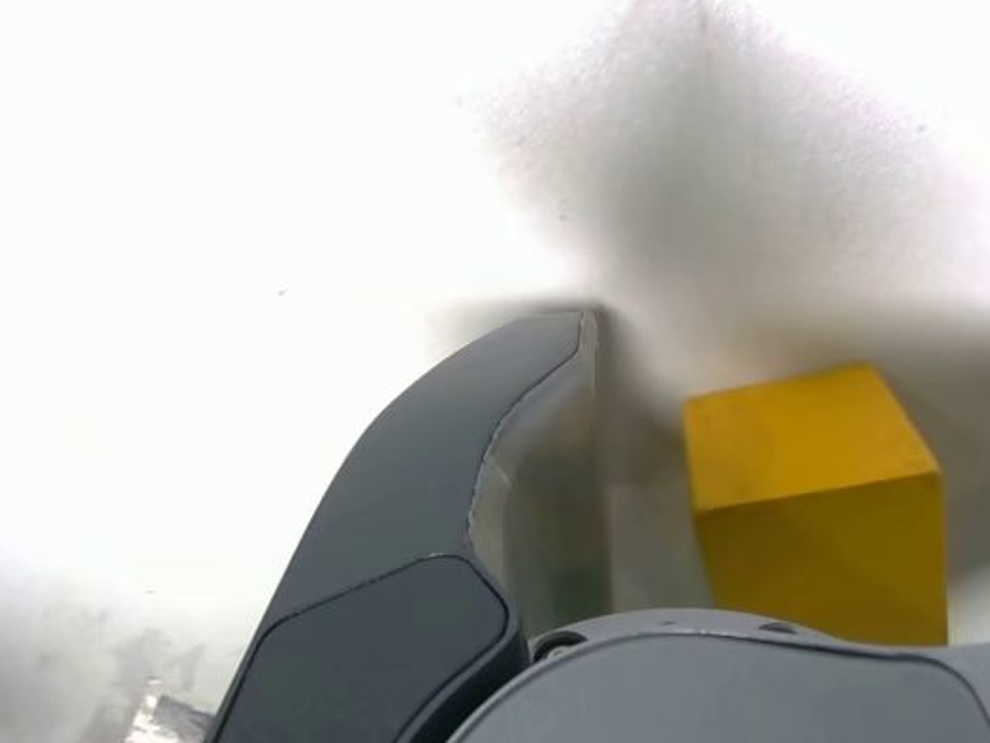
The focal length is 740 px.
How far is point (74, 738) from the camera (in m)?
0.222
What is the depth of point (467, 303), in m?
0.149
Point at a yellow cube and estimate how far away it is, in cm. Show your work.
Location: (817, 503)
Edge pixels: (696, 522), (943, 500)
Apparent size = √((943 − 696)² + (522 − 500)²) = 248 px
Physical size ≈ 3.9 cm
Distance from the camera = focal length × physical size ÷ apparent size = 740 × 3.9 ÷ 248 = 11.6 cm
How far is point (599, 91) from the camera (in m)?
0.129
